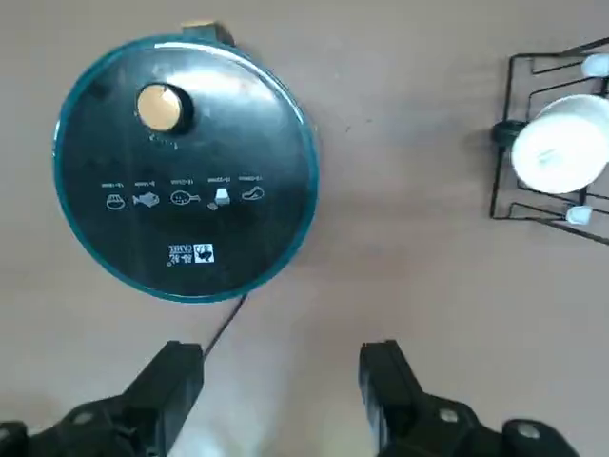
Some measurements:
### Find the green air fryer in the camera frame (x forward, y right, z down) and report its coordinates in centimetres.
(28.3, -9.3, -5.0)

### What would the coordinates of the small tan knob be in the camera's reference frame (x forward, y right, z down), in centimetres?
(25.3, -10.0, -8.7)

